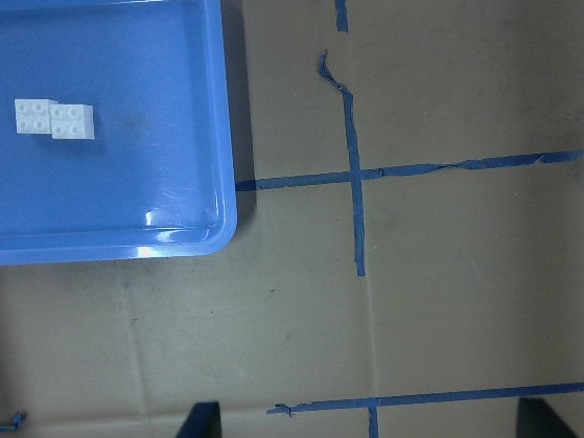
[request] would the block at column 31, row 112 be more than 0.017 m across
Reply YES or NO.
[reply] YES
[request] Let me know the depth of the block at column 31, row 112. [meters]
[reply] 0.455 m
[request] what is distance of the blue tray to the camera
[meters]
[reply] 0.463 m
